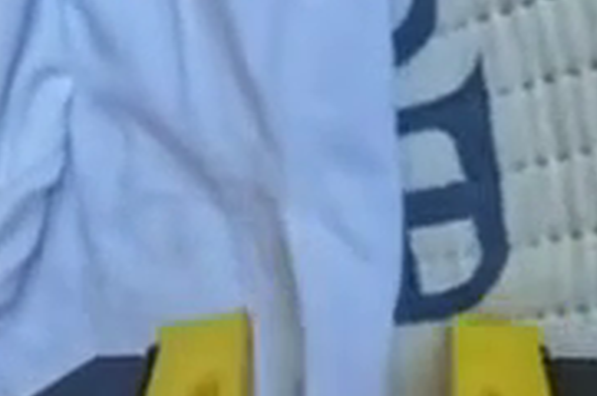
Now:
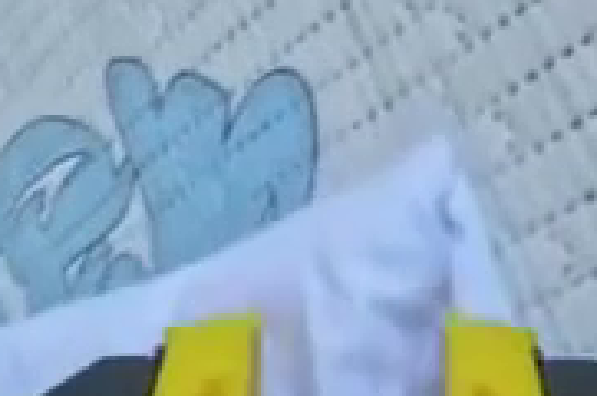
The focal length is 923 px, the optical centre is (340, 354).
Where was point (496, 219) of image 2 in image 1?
out of view
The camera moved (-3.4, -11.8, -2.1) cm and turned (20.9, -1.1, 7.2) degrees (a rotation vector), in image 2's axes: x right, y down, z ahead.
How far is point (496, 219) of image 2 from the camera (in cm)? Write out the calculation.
In image 1: out of view, so can't triangulate
Estimated depth ≈ 20.1 cm
